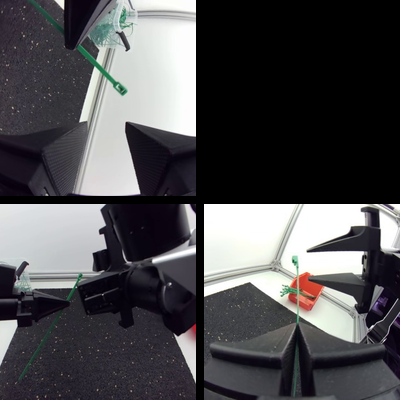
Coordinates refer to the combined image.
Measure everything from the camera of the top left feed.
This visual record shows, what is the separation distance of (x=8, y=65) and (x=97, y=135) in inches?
20.11

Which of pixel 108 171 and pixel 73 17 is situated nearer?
pixel 73 17

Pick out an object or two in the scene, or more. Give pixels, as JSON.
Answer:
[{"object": "transparent bin", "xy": [116, 27]}]

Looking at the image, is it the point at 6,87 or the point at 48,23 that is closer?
the point at 6,87

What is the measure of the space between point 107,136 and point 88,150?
119mm

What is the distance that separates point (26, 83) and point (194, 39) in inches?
31.10

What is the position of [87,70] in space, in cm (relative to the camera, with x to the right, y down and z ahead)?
(-4.6, -11.6, 51.8)

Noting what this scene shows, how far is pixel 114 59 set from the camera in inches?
26.44

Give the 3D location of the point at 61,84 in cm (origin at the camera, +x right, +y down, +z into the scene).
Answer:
(-12.5, -4.6, 40.6)

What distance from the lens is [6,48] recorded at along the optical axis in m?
0.220

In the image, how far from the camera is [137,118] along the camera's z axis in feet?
1.782

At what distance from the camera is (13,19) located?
208 mm

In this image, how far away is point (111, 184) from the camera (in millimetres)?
512

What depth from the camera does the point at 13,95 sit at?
26.2 cm

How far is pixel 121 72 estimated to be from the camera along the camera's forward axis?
0.638m

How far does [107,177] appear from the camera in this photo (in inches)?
20.99

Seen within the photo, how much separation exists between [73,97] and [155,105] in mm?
359
